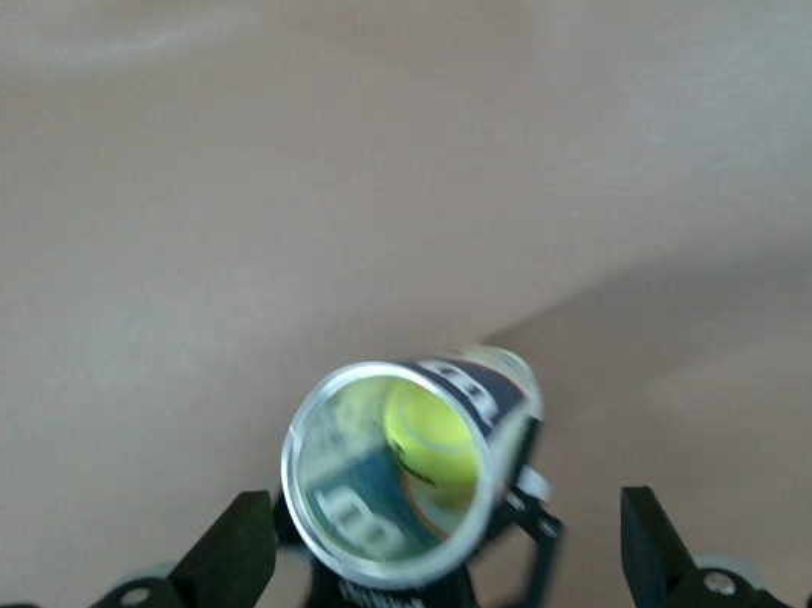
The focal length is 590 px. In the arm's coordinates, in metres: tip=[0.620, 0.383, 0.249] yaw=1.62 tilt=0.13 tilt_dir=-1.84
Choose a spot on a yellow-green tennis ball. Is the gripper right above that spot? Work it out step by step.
Yellow-green tennis ball: at (430, 442)
Where the gripper would land: (467, 451)
Gap right in the image ≈ -0.023 m
Gap up in the image ≈ -0.014 m
Image right, in the arm's axes = (cos(yaw), sin(yaw)) = (cos(1.62), sin(1.62)) = (-0.049, 0.999)
Image up, in the arm's axes = (-sin(yaw), cos(yaw)) = (-0.999, -0.049)
Move = gap right · image right + gap up · image up = -0.023 · (-0.049, 0.999) + (-0.014) · (-0.999, -0.049) = (0.015, -0.022) m
Target = tip + move = (0.620, 0.383) + (0.015, -0.022) = (0.635, 0.361) m
Length of the move = √(0.015² + (-0.022)²) = 0.027 m
Lined up (within 0.02 m)? 0.027 ≥ 0.02, so no
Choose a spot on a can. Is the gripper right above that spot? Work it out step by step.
Can: at (479, 387)
Where the gripper would land: (467, 451)
Gap right in the image ≈ 0.001 m
Gap up in the image ≈ 0.014 m
Image right, in the arm's axes = (cos(yaw), sin(yaw)) = (cos(1.62), sin(1.62)) = (-0.049, 0.999)
Image up, in the arm's axes = (-sin(yaw), cos(yaw)) = (-0.999, -0.049)
Move = gap right · image right + gap up · image up = 0.001 · (-0.049, 0.999) + 0.014 · (-0.999, -0.049) = (-0.014, 0.000) m
Target = tip + move = (0.620, 0.383) + (-0.014, 0.000) = (0.606, 0.383) m
Length of the move = √((-0.014)² + 0.000²) = 0.014 m
Lined up (within 0.02 m)? 0.014 < 0.02, so yes
